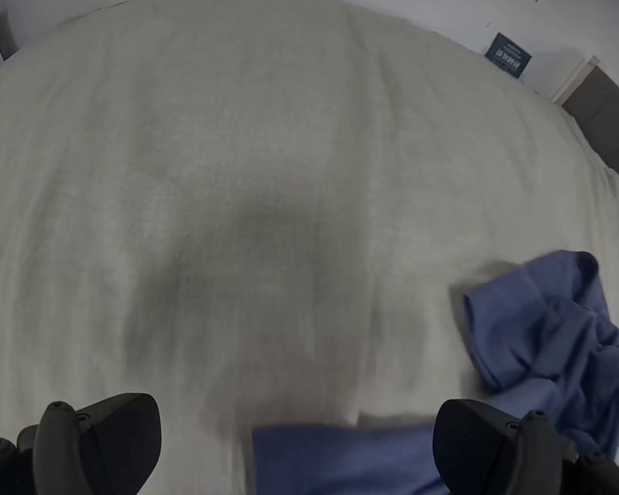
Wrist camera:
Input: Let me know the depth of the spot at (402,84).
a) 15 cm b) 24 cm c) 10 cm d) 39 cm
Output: b)
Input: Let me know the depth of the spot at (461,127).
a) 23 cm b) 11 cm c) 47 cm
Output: a)
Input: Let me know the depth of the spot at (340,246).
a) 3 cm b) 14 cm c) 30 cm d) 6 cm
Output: b)
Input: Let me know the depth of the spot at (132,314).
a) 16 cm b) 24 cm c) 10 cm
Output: c)
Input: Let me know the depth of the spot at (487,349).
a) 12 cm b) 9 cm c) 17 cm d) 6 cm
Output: a)
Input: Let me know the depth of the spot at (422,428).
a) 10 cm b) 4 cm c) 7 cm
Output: a)
